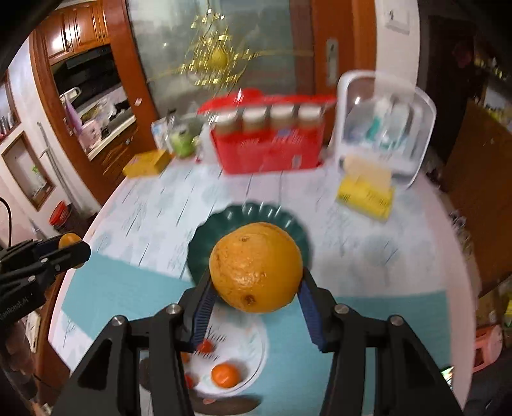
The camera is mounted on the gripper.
- Flicking between left and right images of a stereo camera here, which would appear to jump more: the larger orange at pixel (255,263) or the smaller orange at pixel (224,374)?
= the larger orange
- If detections are sorted by top-left-origin y in ascending order, which comes first, the larger orange at pixel (255,263) or the smaller orange at pixel (224,374)?
= the larger orange
